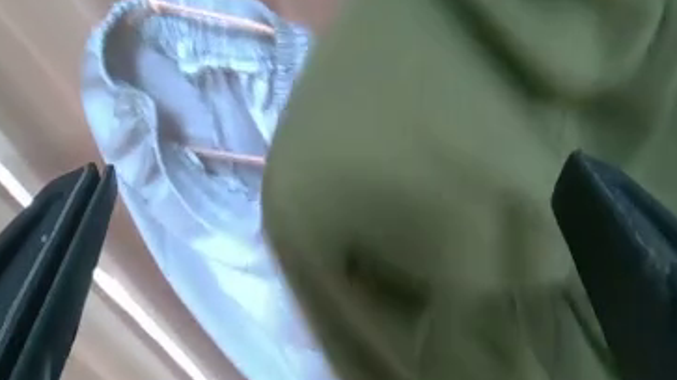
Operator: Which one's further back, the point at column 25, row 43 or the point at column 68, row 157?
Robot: the point at column 68, row 157
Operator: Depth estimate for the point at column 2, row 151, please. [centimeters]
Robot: 59.3 cm
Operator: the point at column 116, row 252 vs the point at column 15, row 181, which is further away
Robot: the point at column 116, row 252
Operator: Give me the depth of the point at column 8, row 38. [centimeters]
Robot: 55.1 cm
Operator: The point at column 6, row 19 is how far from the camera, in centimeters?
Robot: 54.8 cm
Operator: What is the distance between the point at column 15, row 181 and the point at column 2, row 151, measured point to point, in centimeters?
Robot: 3.7 cm
